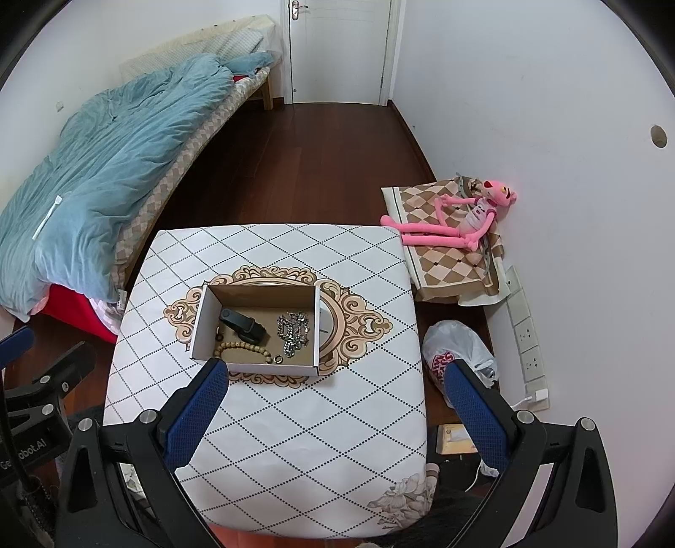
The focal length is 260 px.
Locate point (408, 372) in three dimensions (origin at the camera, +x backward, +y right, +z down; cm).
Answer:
(-38.1, 11.4, 13.5)

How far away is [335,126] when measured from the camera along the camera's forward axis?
5.465ft

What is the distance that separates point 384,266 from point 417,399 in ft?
0.812

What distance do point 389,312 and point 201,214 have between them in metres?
1.126

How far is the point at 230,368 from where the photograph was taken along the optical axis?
1.097 ft

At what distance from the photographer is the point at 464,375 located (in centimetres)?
9.1

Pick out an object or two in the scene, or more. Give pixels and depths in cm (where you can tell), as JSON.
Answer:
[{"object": "silver chain", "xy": [294, 329]}, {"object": "wooden bead bracelet", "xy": [243, 346]}, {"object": "pink plush toy", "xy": [479, 218], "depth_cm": 70.5}, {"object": "small dark ring", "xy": [277, 359]}, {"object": "black watch", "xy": [244, 326], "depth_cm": 36.2}, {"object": "open cardboard box", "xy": [201, 321], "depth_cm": 34.8}]

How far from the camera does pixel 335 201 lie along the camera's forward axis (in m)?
1.216

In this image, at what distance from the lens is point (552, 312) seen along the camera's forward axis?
1.623ft

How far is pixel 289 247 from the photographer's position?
19.56 inches

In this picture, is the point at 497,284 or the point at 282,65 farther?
the point at 282,65

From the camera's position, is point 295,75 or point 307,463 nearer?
point 307,463

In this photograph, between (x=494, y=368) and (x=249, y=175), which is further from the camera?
(x=249, y=175)

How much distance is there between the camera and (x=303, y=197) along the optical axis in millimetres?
1221

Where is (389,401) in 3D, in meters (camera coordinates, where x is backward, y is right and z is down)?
(-0.358, 0.080, 0.172)

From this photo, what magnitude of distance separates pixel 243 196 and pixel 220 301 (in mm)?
989

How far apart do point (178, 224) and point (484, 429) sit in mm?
1396

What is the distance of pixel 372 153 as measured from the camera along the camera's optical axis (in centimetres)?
147.2
